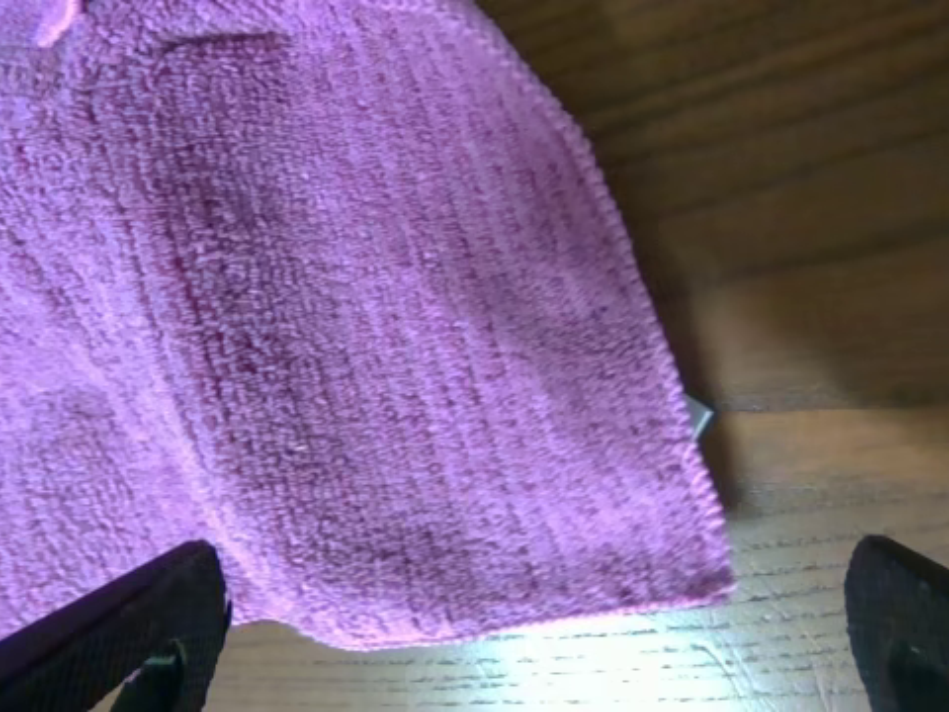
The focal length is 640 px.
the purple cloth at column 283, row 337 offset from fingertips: left: 55mm, then up: 15mm, then forward: 60mm
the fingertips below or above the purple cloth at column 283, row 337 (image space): below
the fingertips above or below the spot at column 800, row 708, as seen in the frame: above
